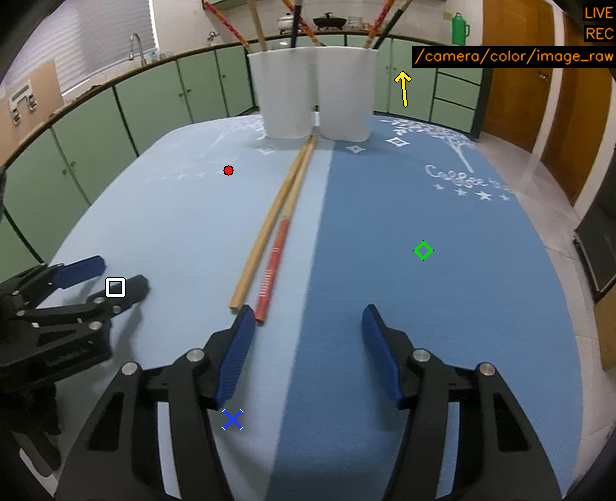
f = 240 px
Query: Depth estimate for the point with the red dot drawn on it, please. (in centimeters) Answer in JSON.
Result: {"estimate_cm": 24.0}
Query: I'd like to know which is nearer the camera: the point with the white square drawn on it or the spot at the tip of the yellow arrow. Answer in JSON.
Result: {"estimate": "point with the white square drawn on it"}
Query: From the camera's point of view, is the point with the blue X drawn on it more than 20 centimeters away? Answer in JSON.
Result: {"estimate": false}
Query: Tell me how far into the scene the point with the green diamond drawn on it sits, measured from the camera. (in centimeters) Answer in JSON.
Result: {"estimate_cm": 15.4}
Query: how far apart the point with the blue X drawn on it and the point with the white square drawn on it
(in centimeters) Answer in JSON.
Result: {"estimate_cm": 10.6}
